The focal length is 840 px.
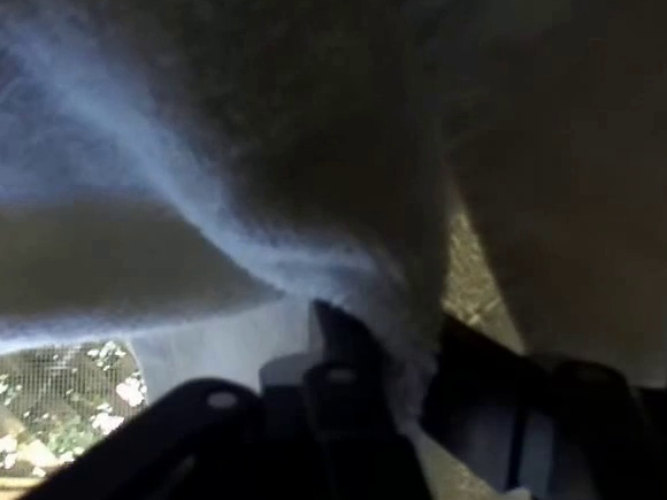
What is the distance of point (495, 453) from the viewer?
0.466ft

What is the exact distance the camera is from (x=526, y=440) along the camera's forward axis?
5.33 inches

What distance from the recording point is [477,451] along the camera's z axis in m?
0.145

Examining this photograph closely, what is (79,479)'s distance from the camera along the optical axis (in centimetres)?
10.0
